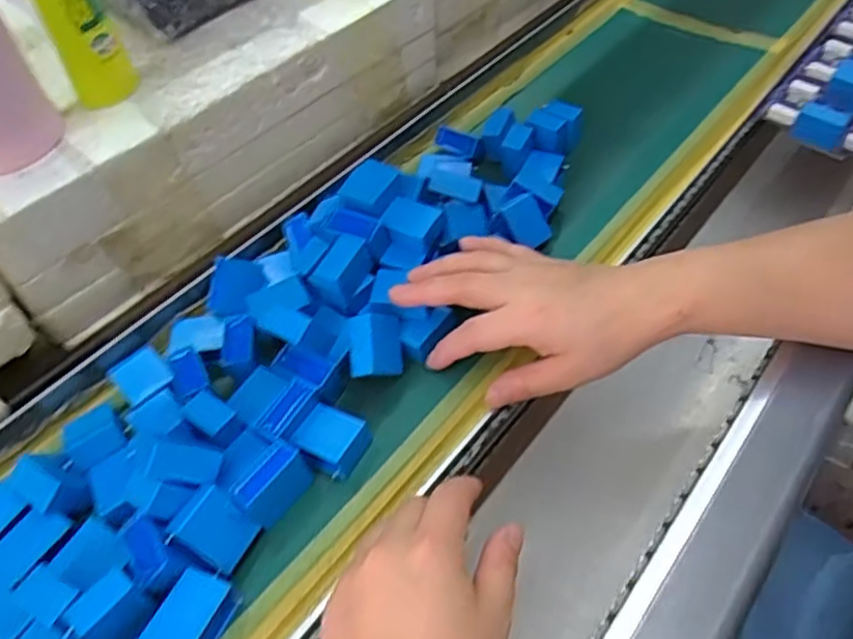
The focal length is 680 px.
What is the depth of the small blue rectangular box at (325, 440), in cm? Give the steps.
Opposite edges: (302, 419), (360, 459)
Real size ~ 3.9 cm
Apparent size = sqrt((360 - 302)**2 + (459 - 419)**2) = 70 px
Distance = focal length * real size / apparent size = 680 * 3.9 / 70 = 37.9 cm
